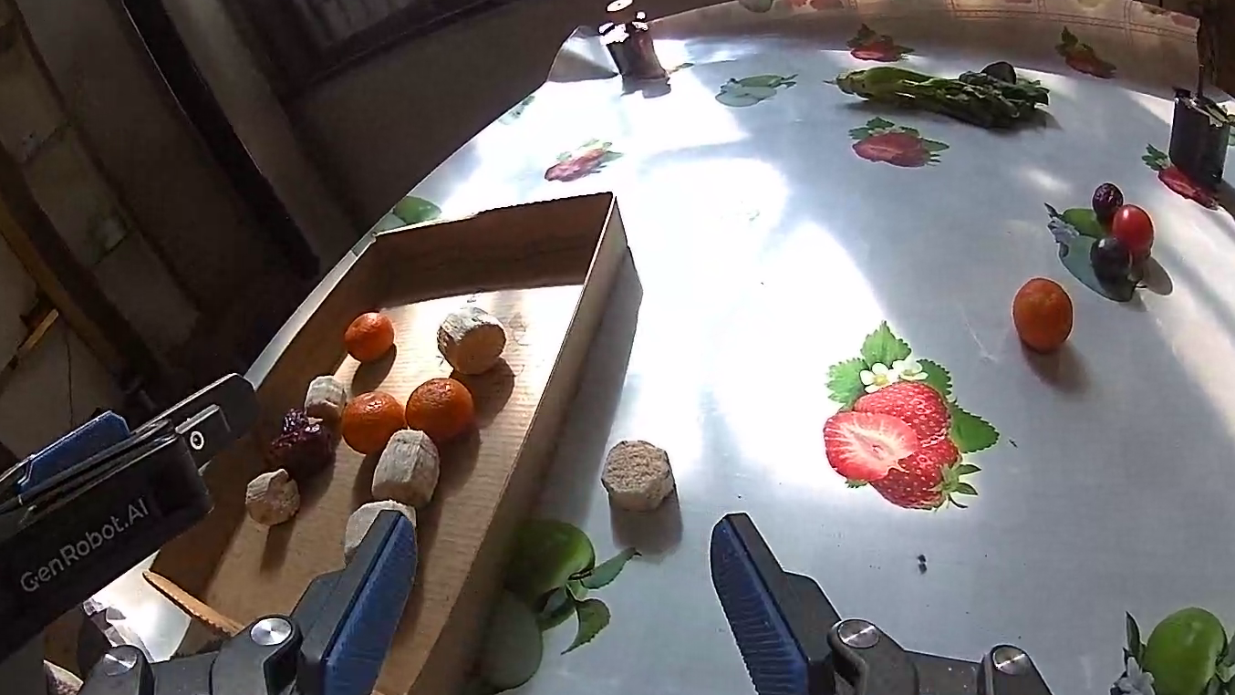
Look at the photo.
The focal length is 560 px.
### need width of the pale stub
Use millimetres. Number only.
27

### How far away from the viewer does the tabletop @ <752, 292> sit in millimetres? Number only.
275

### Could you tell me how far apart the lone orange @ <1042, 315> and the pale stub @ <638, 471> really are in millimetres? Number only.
188

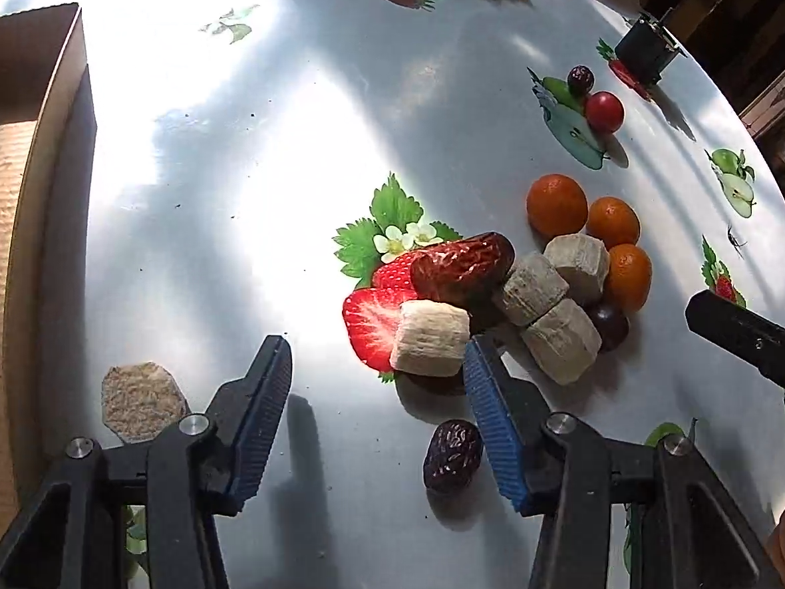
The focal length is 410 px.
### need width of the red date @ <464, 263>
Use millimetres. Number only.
26

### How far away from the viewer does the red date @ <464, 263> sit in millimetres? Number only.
141

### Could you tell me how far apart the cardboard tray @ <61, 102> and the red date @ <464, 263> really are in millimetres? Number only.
177

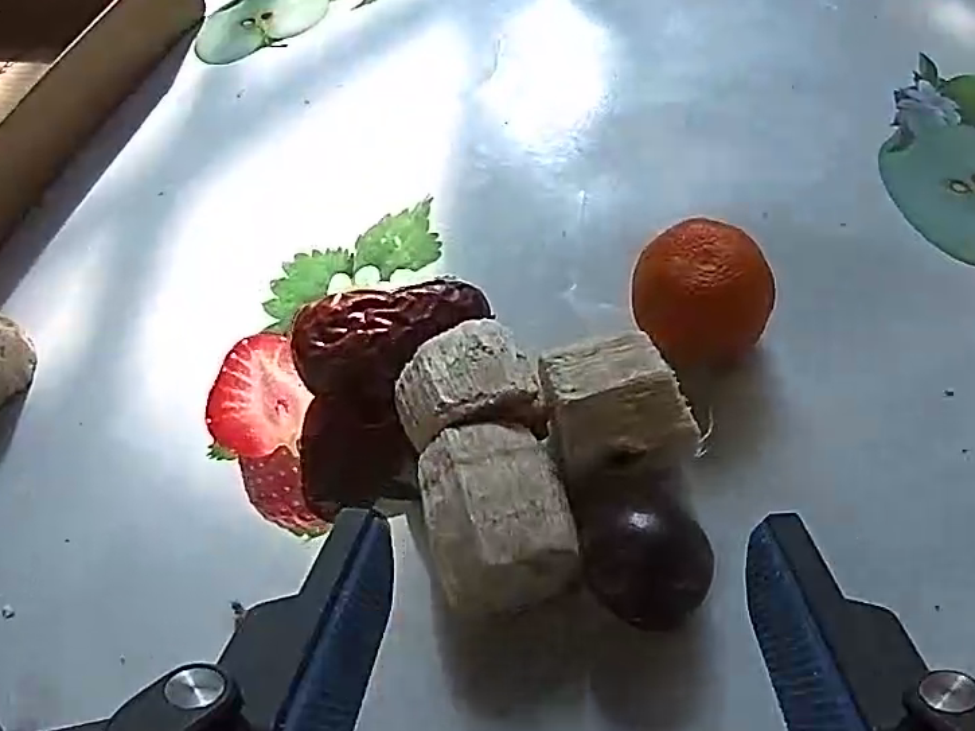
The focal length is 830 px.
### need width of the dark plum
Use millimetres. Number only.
22

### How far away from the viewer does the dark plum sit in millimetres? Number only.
136

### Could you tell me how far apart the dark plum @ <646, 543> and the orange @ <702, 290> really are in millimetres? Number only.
55

